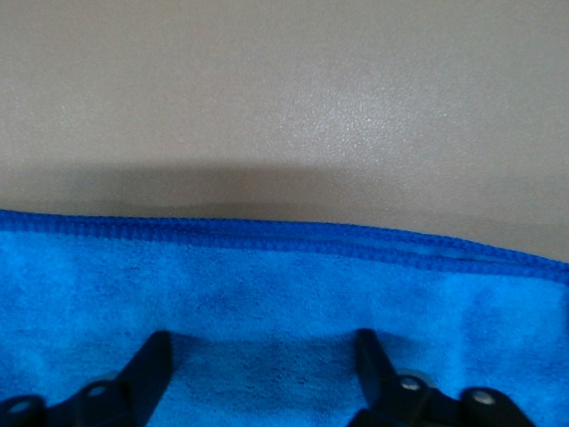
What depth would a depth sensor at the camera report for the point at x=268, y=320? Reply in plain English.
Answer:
The distance between the lens and the point at x=268, y=320 is 13.8cm.
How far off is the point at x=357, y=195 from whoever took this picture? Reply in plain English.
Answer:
Looking through the camera, the point at x=357, y=195 is about 13.5cm away.
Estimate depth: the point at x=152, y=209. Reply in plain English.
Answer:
In camera coordinates, the point at x=152, y=209 has a depth of 13.8cm.
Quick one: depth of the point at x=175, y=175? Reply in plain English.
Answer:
From the look of it, the point at x=175, y=175 is 13.5cm from the camera.
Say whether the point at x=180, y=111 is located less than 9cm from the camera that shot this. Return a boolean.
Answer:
False
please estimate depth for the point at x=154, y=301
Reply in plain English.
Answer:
The point at x=154, y=301 has a depth from the camera of 13.8cm.
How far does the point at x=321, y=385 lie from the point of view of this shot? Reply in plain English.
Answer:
The z-distance from the camera to the point at x=321, y=385 is 14.2cm.
